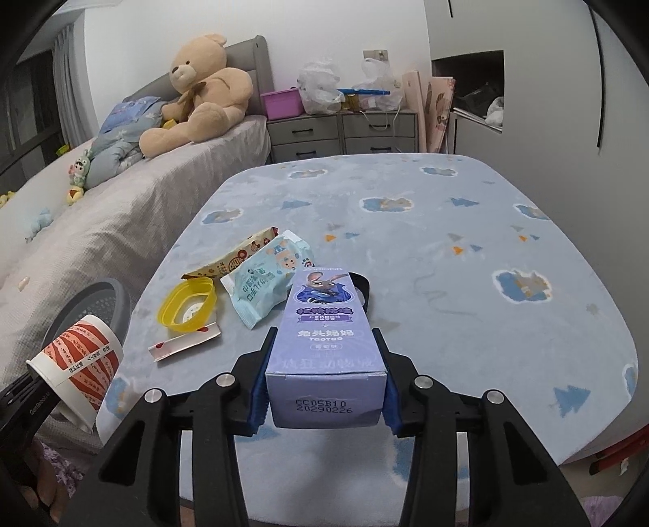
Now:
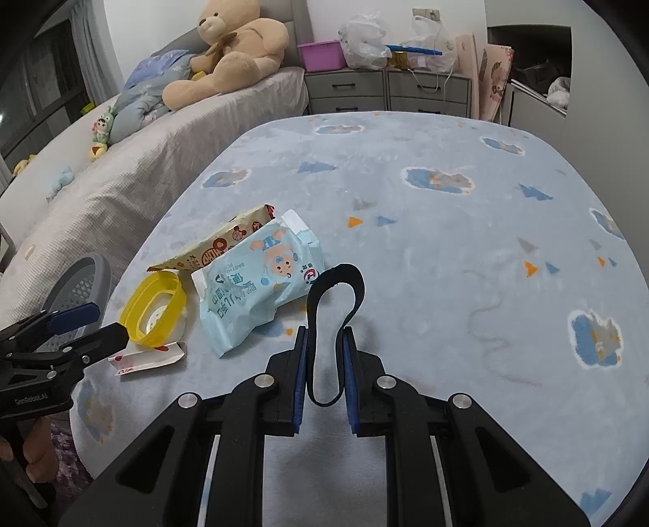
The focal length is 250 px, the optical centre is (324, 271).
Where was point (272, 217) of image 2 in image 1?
[276, 234]
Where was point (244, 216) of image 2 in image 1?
[258, 234]
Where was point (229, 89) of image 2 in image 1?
[202, 139]
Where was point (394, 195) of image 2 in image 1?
[355, 219]
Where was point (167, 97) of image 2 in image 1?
[143, 144]
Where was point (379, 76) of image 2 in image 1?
[334, 120]
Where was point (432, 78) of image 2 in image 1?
[382, 117]
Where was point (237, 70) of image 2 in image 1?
[210, 120]
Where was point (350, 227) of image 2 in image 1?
[328, 241]
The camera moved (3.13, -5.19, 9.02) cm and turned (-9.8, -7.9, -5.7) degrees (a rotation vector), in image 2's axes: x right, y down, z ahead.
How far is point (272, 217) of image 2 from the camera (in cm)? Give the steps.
In image 1: (276, 234)
Lens distortion: small
Corrected for the turn = (276, 234) rotated by (9.8, 7.9, 5.7) degrees = (316, 187)
Disparity in x = 316 - 272 = 44 px
Pixels from centre = 316 - 324 = -8 px
Depth = (focal length * move right - pixels from centre * move ahead) / disparity = (250 * 3.13 - (-8) * 9.02) / 44 = (782.5 - (-72.16)) / 44 = 854.66 / 44 = 19.4 cm
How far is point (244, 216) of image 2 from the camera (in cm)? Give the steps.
In image 1: (258, 234)
Lens distortion: small
Corrected for the turn = (258, 234) rotated by (9.8, 7.9, 5.7) degrees = (298, 185)
Disparity in x = 298 - 244 = 54 px
Pixels from centre = 298 - 324 = -26 px
Depth = (focal length * move right - pixels from centre * move ahead) / disparity = (250 * 3.13 - (-26) * 9.02) / 54 = (782.5 - (-234.52)) / 54 = 1017.02 / 54 = 18.8 cm
